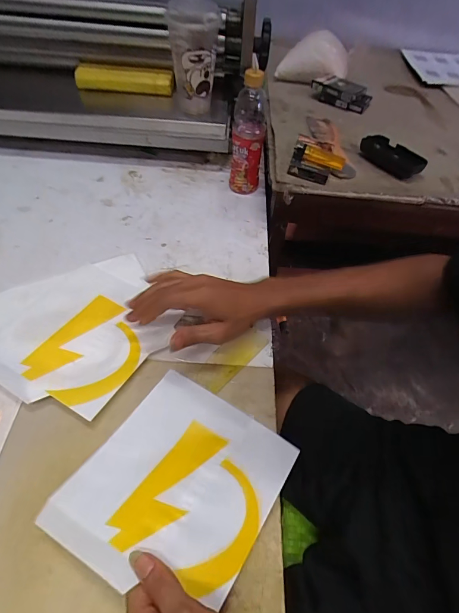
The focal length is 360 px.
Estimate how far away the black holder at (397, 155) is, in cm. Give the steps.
Endpoints: (361, 140), (420, 173)
True size ≈ 11.0 cm
Size in pixels = √((420 - 361)² + (173 - 140)²) = 68 px
Distance from the camera = focal length · true size / size in pixels = 360 · 11.0 / 68 = 58.2 cm
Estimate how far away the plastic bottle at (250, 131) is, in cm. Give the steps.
Endpoints: (255, 69), (241, 194)
True size ≈ 21.8 cm
Size in pixels = √((255 - 241)² + (194 - 69)²) = 126 px
Distance from the camera = focal length · true size / size in pixels = 360 · 21.8 / 126 = 62.3 cm
